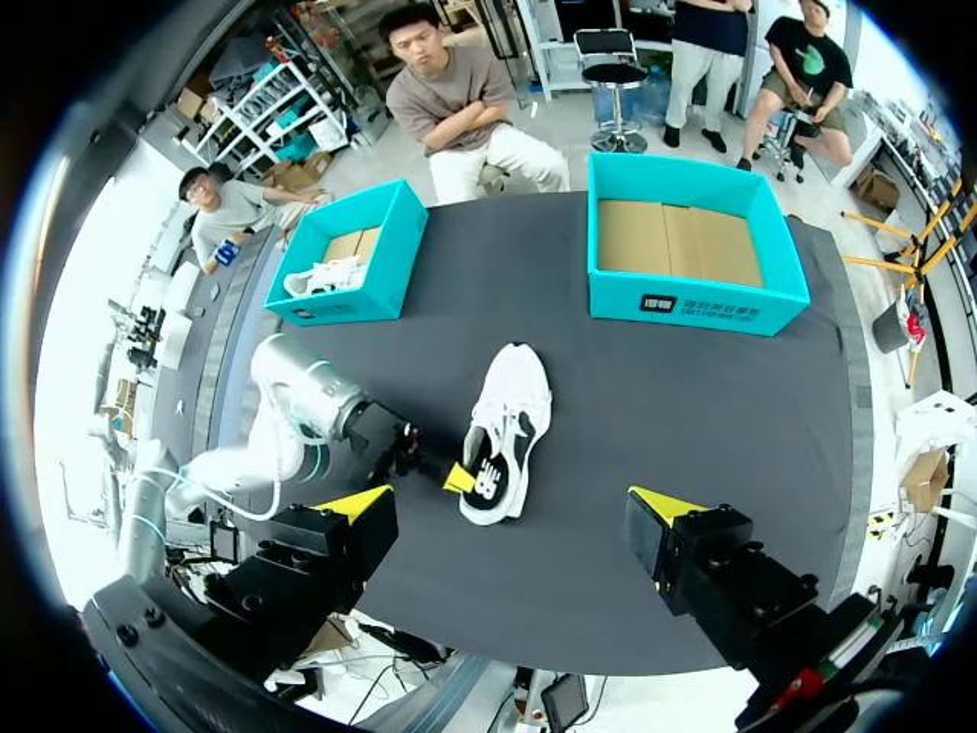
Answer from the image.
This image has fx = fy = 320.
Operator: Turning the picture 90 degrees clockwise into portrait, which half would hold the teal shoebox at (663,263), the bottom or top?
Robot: bottom
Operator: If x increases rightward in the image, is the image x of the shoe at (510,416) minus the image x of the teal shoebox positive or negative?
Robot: negative
